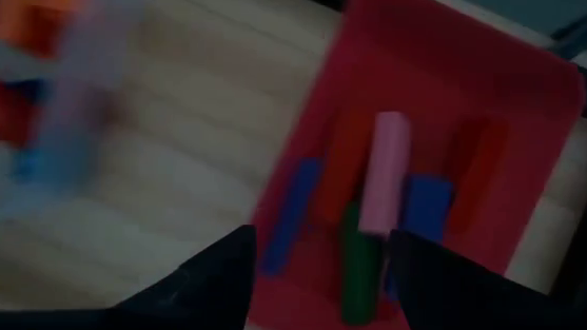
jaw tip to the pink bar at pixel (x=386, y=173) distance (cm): 10
